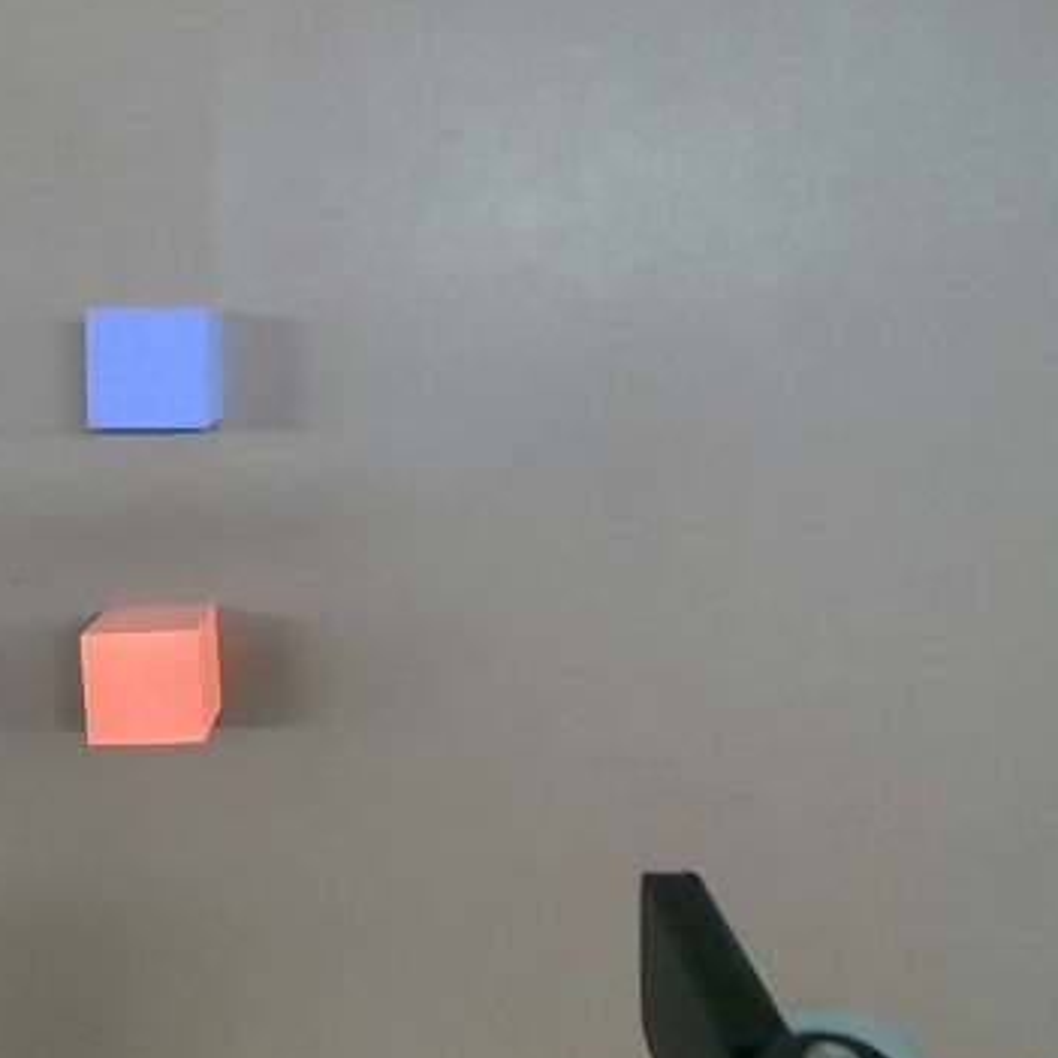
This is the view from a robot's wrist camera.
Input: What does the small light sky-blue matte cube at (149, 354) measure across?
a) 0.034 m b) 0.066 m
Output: b)
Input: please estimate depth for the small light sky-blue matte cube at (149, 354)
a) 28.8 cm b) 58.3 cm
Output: b)
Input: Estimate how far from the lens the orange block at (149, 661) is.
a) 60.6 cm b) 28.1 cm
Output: a)
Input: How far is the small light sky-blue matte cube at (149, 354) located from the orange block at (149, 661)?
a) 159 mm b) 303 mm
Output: a)
